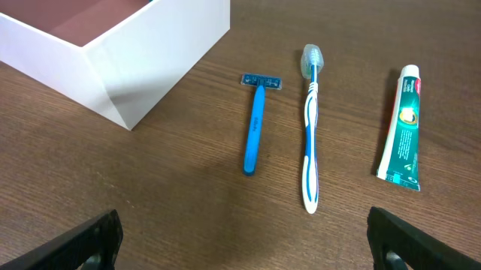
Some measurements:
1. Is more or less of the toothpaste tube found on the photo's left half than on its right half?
less
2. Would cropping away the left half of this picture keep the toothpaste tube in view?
yes
